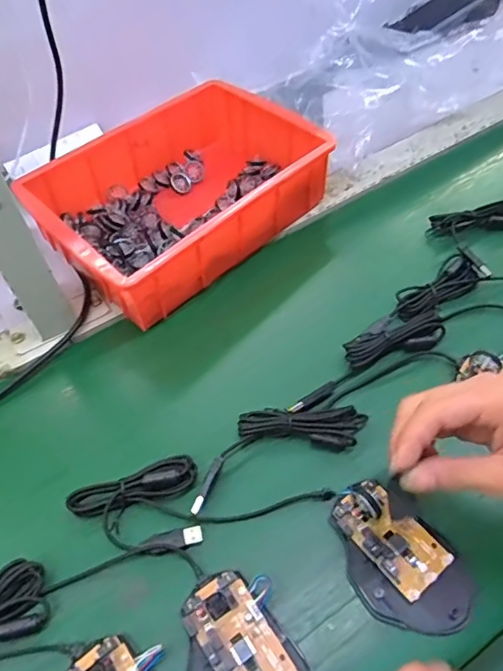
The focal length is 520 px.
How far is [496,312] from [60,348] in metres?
0.431

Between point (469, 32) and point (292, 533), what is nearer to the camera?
point (292, 533)

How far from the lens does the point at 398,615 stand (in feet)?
1.168

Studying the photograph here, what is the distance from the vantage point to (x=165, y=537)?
38.9 centimetres

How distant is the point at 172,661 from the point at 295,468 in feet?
0.531

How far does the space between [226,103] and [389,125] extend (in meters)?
0.204

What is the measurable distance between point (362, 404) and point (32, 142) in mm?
460

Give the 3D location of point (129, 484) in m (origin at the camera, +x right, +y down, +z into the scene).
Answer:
(-0.095, 0.116, 0.407)

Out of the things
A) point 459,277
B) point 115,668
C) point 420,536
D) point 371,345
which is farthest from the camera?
point 459,277

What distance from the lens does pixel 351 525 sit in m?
0.381

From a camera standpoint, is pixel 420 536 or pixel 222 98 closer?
pixel 420 536

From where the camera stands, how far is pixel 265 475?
1.396 ft

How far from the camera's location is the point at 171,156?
640mm

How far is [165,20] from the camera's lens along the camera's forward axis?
27.75 inches

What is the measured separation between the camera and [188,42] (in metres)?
0.721

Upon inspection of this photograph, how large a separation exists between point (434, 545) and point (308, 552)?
9.0 cm

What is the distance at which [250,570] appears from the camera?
0.381 m

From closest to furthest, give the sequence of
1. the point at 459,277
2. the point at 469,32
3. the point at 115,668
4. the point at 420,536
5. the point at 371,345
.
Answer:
the point at 115,668
the point at 420,536
the point at 371,345
the point at 459,277
the point at 469,32

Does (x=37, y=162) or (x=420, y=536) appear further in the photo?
(x=37, y=162)

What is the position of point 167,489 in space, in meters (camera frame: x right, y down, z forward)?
(-0.066, 0.120, 0.410)

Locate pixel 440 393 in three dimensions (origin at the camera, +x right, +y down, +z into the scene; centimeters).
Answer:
(11.9, 3.7, 33.4)

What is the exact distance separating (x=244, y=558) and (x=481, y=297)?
339 mm

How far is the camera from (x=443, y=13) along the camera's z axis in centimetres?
85.9
